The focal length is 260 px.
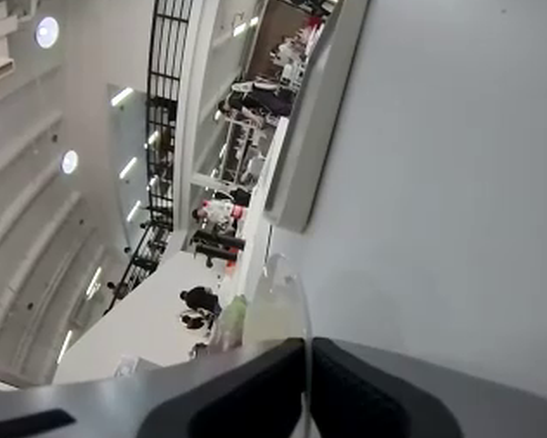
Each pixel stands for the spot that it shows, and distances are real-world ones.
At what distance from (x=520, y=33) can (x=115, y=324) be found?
5985 millimetres

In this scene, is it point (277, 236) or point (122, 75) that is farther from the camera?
point (122, 75)

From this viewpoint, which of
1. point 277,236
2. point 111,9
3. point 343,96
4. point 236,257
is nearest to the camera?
point 343,96

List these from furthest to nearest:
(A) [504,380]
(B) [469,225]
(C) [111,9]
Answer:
(C) [111,9] > (B) [469,225] > (A) [504,380]

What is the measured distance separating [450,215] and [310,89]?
19.12 inches

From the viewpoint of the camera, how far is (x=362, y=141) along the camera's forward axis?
0.209 m

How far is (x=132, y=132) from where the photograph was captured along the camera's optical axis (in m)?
5.431

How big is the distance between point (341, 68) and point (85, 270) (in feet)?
24.256

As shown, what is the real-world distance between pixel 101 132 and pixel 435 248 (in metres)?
6.552

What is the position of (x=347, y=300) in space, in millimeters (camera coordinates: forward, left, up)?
(173, -50, -57)

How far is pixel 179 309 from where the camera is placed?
16.634 ft

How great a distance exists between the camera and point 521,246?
0.202 ft

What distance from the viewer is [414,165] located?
13.1 cm

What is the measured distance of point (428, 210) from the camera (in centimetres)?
11.3

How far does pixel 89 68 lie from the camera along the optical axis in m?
4.290

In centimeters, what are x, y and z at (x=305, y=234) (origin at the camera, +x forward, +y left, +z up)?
(31.0, -3.8, -1.9)

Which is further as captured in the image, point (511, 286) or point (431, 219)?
point (431, 219)

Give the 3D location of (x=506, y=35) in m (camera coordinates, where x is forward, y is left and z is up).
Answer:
(0.073, -0.099, 0.082)

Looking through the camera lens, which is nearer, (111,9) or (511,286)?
(511,286)

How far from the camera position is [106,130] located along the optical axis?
16.708 ft

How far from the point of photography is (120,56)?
435.4 centimetres

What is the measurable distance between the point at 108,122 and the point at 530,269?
6482 mm

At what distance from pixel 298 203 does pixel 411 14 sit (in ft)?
0.704
